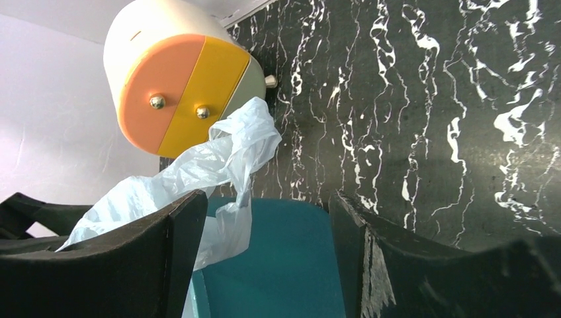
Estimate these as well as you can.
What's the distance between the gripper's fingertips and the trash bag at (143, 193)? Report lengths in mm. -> 86
